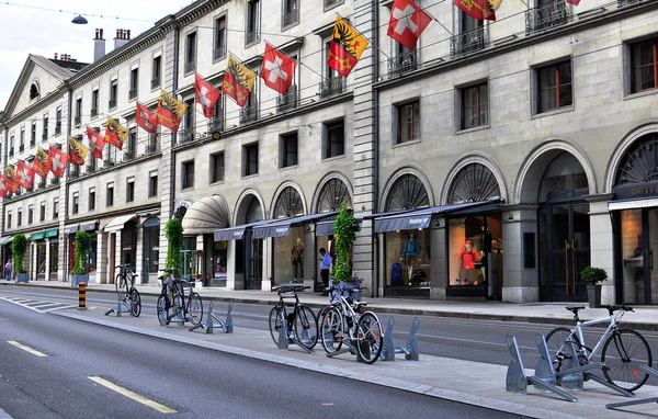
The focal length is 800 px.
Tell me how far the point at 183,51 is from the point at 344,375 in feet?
124

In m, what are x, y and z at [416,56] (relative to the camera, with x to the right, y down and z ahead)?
(3.17, -5.56, 29.20)

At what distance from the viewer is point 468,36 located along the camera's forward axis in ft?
88.5

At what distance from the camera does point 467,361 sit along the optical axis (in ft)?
37.7

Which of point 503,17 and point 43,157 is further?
point 43,157

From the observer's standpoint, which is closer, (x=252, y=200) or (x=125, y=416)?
(x=125, y=416)

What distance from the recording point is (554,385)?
27.5ft

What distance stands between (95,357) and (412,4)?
56.0 ft

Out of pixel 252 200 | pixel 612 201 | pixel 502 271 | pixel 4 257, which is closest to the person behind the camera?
pixel 612 201

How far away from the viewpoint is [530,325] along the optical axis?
18.5m

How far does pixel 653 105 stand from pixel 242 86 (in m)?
16.3

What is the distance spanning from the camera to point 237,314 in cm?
2264

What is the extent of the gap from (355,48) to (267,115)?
1133 centimetres

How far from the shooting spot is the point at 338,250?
29.0m

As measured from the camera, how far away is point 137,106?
1586 inches

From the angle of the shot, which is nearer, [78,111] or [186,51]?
[186,51]

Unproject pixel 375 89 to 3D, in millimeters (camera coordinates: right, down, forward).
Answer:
(1788, -4606, 30828)

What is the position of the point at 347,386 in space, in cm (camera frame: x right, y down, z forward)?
(21, 207, 940)

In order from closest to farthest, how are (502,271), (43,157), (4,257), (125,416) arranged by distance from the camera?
(125,416) < (502,271) < (43,157) < (4,257)

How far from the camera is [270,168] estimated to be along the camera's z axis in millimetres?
37375

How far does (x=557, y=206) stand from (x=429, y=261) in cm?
567

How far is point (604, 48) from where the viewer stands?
22438mm

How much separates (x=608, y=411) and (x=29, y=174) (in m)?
57.7
